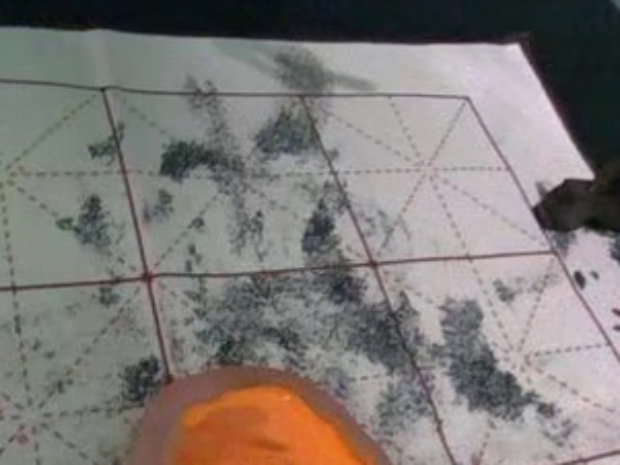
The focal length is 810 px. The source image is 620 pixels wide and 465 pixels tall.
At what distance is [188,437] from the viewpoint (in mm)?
254

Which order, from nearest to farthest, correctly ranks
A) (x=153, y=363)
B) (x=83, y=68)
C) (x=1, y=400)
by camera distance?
(x=1, y=400) → (x=153, y=363) → (x=83, y=68)

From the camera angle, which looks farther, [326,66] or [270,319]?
[326,66]

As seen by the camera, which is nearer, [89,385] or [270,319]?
[89,385]

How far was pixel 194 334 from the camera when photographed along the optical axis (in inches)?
11.53

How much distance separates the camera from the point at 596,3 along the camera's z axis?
0.544m

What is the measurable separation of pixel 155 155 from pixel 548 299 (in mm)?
183

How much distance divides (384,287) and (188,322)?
0.288ft

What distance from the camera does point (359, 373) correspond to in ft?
1.017

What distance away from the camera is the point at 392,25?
17.91 inches

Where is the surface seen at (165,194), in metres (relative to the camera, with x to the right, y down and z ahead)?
(-0.059, -0.016, 0.328)

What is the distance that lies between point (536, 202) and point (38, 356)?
24.9cm

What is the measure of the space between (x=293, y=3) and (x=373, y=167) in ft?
0.374

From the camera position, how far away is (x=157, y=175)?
0.333m

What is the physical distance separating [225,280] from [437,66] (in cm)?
19.8

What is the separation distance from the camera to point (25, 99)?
0.332 metres

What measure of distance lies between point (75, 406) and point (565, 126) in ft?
1.008

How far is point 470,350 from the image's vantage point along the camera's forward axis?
1.097 ft

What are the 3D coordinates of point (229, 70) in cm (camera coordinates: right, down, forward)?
(-3.9, -7.7, 38.8)

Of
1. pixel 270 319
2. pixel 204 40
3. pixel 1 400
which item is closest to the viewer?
pixel 1 400

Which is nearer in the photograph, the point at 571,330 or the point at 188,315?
the point at 188,315

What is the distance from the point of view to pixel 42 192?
30.7 cm

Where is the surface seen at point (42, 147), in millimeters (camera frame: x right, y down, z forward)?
(-108, -35, 319)
